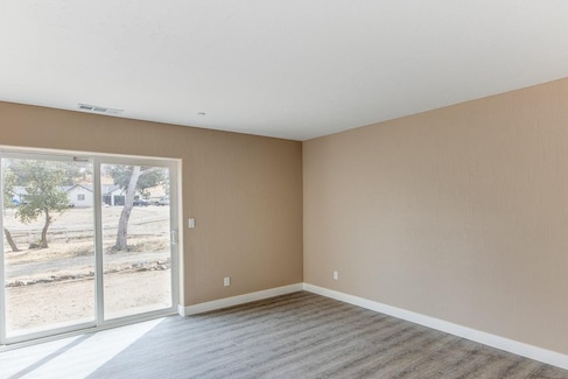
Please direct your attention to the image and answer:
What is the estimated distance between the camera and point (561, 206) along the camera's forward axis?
2949mm

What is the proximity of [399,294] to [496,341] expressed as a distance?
119 centimetres

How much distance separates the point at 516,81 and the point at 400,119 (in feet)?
4.72

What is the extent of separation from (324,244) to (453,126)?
2581 mm

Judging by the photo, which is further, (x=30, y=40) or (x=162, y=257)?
(x=162, y=257)

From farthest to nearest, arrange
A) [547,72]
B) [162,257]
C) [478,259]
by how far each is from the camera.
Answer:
[162,257] → [478,259] → [547,72]

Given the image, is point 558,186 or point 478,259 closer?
point 558,186

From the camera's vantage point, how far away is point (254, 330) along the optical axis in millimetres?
3975

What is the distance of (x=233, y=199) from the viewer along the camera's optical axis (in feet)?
16.7

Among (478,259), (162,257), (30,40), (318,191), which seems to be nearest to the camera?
(30,40)

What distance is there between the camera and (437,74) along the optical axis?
9.49 feet

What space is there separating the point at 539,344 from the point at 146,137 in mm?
4776

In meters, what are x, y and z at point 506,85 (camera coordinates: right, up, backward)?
(2.06, 0.95, -3.18)

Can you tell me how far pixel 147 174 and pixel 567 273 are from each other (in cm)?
463

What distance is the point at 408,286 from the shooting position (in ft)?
13.7

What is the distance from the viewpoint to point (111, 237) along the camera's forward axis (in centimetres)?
426

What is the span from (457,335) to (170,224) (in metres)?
3.74

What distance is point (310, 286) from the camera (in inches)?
223

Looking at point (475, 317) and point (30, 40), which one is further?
point (475, 317)

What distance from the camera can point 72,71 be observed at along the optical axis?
285 centimetres

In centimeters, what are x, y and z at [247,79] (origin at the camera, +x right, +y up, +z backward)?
(-30, 93, -303)

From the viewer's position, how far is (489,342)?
339 centimetres

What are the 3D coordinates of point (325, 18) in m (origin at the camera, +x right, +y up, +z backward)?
(0.25, 0.98, -2.05)
